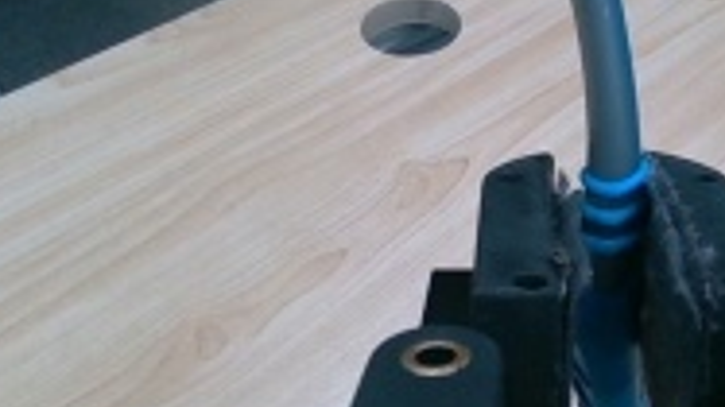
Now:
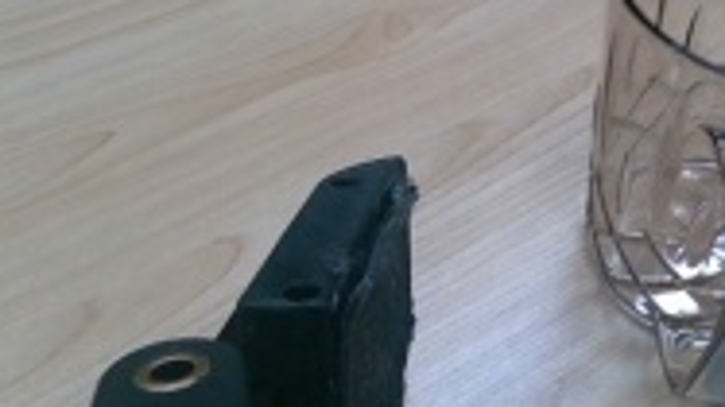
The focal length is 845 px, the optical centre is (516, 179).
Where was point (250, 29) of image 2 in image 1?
[46, 369]
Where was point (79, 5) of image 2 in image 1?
out of view
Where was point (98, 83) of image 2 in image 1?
out of view
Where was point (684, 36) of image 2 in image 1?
hidden
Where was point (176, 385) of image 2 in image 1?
on the gripper
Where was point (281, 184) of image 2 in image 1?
out of view
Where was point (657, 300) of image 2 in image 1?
out of view
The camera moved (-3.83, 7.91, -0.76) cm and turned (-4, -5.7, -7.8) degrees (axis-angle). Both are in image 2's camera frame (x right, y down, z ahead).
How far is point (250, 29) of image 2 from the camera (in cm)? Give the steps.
Same point in image 1: (46, 369)
Lens distortion: small
Without the rotation = (46, 369) rotated by (4, 5.7, 7.8) degrees = (139, 244)
Shift in y = 244 - 29 = 215 px
Pixels from centre = 244 - 179 = 65 px
Depth = (focal length × move down - pixels from centre × move ahead) / shift = (845 × 7.91 - 65 × (-0.76)) / 215 = (6683.95 - (-49.4)) / 215 = 6733.35 / 215 = 31.3 cm
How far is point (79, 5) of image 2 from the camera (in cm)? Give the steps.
Same point in image 1: out of view, so can't triangulate
Depth by eye ≈ 31.3 cm
